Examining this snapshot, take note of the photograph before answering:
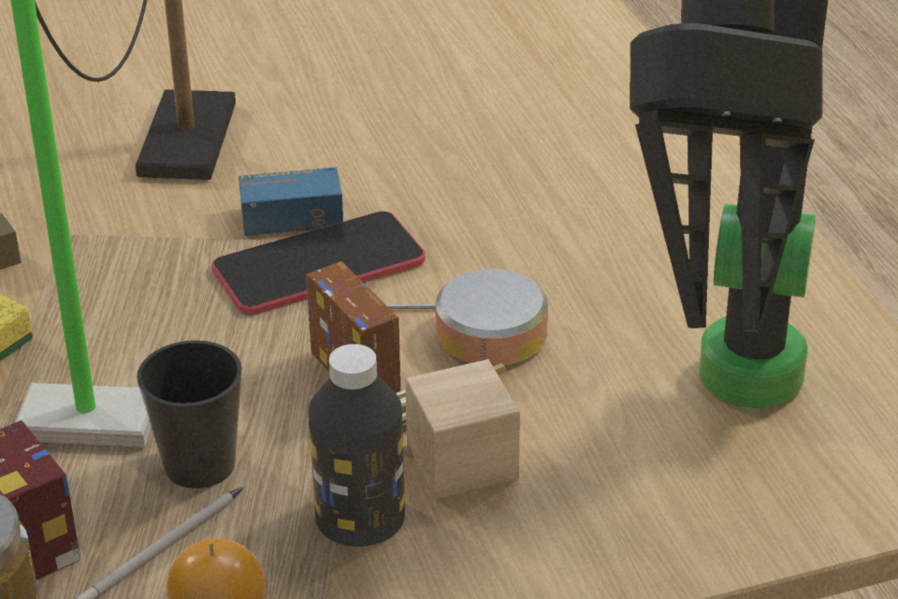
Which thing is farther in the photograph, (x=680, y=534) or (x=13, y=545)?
(x=680, y=534)

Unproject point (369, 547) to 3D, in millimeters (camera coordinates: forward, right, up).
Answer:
(1299, -53, -166)

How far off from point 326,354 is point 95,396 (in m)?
0.171

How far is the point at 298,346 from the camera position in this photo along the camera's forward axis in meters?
1.472

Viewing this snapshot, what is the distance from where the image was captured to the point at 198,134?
1689 millimetres

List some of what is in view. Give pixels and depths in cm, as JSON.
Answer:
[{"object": "can", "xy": [491, 316], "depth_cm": 144.4}, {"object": "box", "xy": [352, 320], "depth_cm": 137.6}]

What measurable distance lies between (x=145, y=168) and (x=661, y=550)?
606 mm

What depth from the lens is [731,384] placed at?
1.401 metres

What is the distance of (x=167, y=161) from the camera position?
5.427 ft

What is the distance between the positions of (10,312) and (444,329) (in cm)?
32.7

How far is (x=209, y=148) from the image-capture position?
1670mm

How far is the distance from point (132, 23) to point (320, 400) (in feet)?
2.444

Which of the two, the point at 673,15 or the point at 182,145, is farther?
the point at 673,15

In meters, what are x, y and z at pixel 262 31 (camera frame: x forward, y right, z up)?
(1.868, -0.179, 0.258)

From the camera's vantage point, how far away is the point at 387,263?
1.544 m

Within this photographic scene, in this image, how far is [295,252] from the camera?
1557 millimetres

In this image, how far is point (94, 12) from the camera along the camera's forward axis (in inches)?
74.85

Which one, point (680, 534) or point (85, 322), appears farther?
point (85, 322)
